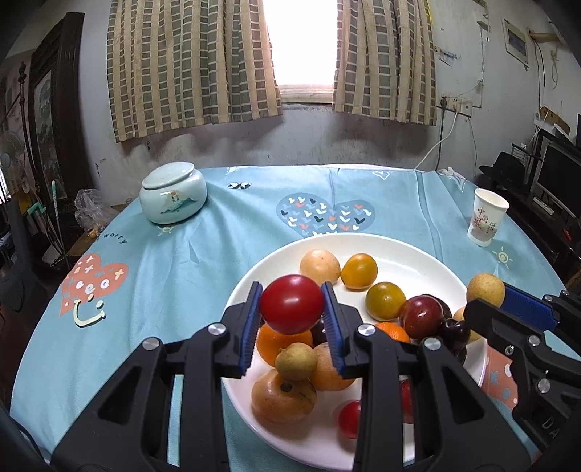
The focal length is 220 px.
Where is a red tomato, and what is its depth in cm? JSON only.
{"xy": [292, 304], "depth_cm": 9.9}
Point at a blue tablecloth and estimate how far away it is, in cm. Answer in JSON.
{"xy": [152, 276], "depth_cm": 25.8}
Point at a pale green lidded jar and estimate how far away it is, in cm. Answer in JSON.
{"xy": [172, 198], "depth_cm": 33.7}
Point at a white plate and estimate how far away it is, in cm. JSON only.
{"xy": [410, 250], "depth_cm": 24.8}
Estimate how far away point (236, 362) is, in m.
0.066
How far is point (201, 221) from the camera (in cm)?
36.8
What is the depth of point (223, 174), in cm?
51.2
